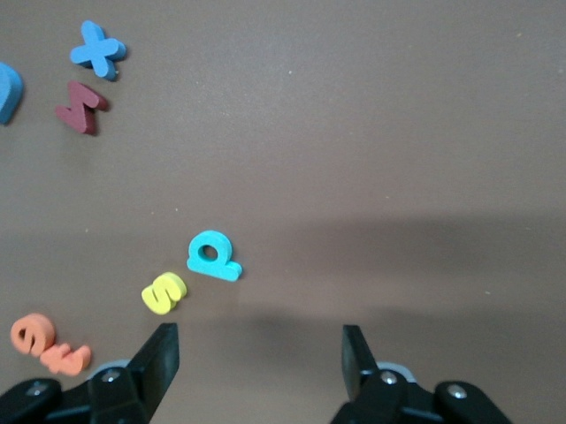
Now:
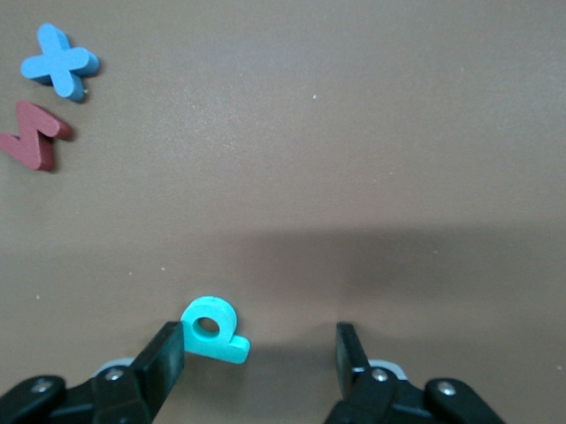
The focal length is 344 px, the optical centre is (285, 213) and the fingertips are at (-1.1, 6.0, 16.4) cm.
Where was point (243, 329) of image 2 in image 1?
[237, 257]
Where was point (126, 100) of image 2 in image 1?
[146, 78]
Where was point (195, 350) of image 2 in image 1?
[199, 270]
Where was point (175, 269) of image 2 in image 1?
[186, 210]
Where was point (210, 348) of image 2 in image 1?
[211, 269]
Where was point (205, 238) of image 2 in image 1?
[208, 185]
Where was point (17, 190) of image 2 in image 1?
[69, 149]
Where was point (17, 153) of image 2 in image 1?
[69, 120]
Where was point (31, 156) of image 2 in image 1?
[79, 123]
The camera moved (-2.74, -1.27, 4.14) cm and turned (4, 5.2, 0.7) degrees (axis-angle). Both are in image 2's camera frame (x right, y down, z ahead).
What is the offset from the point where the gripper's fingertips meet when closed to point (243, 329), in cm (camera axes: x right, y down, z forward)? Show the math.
Match in image 1: (237, 257)
Lens distortion: small
With the camera's turn undone = (237, 257) rotated by (-4, -5.2, -0.7) degrees = (205, 283)
Parallax in y = 283 - 329 = -46 px
Pixels from centre = 283 - 213 = 70 px
Depth = (focal length × move down - pixels from centre × move ahead) / parallax = (344 × (-1.27) - 70 × 4.14) / (-46) = (-436.88 - 289.8) / (-46) = -726.68 / (-46) = 15.8 cm
Right of the camera = (x - centre x) × depth / focal length = (243 - 285) × 15.8 / 344 = -1.9 cm
Down from the camera = (y - centre y) × depth / focal length = (329 - 213) × 15.8 / 344 = 5.3 cm
Offset = (right, down, depth) - fingertips = (-1.9, 5.3, 15.8) - (-1.1, 6.0, 16.4) = (-0.8, -0.7, -0.6) cm
If I closed now, would that point be between the fingertips? yes
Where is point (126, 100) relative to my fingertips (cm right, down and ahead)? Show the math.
Match in image 1: (146, 78)
Lens distortion: small
With the camera's turn undone = (146, 78) rotated by (-4, -5.2, -0.7) degrees = (111, 102)
Parallax in x = 111 - 126 = -15 px
Pixels from centre = 111 - 285 = -174 px
Depth = (focal length × move right - pixels from centre × move ahead) / parallax = (344 × (-2.74) - (-174) × 4.14) / (-15) = (-942.56 - (-720.36)) / (-15) = -222.2 / (-15) = 14.8 cm
Right of the camera ≈ -7.0 cm
Down from the camera ≈ -5.0 cm
Offset = (right, down, depth) - fingertips = (-7.0, -5.0, 14.8) - (-1.1, 6.0, 16.4) = (-5.9, -11.0, -1.6) cm
If I closed now, would that point be between the fingertips? no
